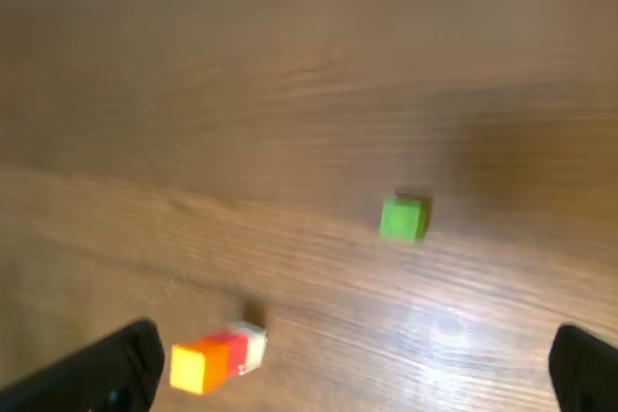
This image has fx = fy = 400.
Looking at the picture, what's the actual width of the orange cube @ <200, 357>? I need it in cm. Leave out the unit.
4.0

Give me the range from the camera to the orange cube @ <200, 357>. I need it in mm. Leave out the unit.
274

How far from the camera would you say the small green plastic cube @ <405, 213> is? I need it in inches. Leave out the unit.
12.1

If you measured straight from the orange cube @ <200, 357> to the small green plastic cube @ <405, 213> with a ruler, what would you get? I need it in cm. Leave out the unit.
18.1

